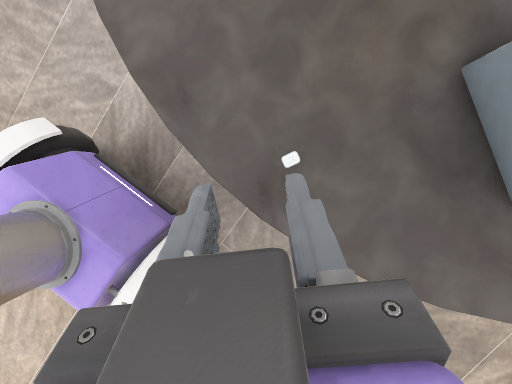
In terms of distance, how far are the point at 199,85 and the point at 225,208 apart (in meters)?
0.639

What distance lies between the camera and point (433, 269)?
25.6 cm

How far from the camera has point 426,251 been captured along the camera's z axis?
255 mm

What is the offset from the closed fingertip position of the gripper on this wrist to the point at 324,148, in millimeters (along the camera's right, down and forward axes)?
(72, -48, 99)

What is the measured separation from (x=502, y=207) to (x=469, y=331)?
2.791 ft

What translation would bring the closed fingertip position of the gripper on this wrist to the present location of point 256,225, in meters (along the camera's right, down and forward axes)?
(0.005, 0.110, 0.715)

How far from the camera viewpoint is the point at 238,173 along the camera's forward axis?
27.1cm

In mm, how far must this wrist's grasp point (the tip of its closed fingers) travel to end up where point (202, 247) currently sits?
55

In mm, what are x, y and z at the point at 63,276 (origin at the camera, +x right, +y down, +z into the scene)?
(-416, 183, 554)

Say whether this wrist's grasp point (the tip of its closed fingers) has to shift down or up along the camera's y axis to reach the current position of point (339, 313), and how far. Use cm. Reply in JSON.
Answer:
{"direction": "down", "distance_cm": 2.6}

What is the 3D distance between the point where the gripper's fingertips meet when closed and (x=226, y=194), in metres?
0.723

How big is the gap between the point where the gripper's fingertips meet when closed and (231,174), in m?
0.119

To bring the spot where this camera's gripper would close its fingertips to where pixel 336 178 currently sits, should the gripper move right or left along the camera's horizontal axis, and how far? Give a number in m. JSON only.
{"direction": "right", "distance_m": 0.084}

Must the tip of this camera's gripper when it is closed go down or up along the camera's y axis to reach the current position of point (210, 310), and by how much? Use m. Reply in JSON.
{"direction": "down", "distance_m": 0.016}

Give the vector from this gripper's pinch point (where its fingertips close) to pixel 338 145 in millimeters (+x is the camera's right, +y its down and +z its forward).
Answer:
(85, -50, 96)

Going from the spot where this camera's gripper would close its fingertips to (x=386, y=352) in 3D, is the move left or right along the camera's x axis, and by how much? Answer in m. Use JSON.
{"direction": "right", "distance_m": 0.031}

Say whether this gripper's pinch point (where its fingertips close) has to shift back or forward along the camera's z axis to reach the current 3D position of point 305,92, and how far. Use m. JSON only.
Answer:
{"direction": "forward", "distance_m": 0.095}

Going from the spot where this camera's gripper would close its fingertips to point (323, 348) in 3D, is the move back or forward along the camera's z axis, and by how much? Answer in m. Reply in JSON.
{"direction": "back", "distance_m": 0.101}

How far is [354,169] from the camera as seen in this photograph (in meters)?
0.255

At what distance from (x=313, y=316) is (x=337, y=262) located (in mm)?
30
